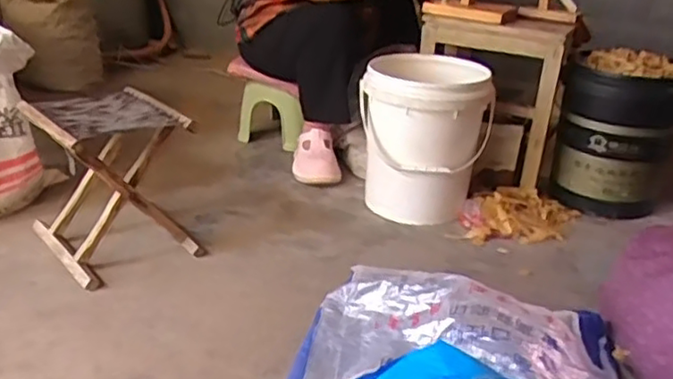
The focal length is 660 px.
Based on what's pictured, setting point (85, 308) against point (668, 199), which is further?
point (668, 199)

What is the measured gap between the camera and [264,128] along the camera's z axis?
1.973 metres

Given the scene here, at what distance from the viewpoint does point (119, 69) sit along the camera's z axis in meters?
2.625

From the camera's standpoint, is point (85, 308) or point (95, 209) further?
point (95, 209)

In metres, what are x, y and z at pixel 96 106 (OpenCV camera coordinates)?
(-0.494, -0.170, 1.335)

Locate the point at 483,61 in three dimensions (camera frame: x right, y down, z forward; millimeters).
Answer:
(339, -297, 1529)

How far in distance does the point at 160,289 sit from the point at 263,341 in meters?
0.237

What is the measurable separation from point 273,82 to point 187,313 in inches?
32.06

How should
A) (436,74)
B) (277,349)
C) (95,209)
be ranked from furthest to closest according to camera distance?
(436,74) → (95,209) → (277,349)

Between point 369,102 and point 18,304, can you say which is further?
point 369,102

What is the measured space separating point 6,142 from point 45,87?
1045 millimetres

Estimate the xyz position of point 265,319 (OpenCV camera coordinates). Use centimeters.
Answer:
(-13.0, 24.0, 120.3)

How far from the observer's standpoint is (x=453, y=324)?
0.969 meters

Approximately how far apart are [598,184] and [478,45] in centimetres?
44.9

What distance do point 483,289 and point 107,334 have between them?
633 mm

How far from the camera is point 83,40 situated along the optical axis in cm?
233.6

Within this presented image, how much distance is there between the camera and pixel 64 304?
119.1 centimetres

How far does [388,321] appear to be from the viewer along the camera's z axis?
108.3 cm

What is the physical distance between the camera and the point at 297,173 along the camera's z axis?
5.591 ft

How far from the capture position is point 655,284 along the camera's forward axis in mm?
1072

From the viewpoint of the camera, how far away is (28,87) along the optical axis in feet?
7.635

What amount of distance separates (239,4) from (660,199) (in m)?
1.188

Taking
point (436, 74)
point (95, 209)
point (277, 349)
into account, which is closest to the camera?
point (277, 349)
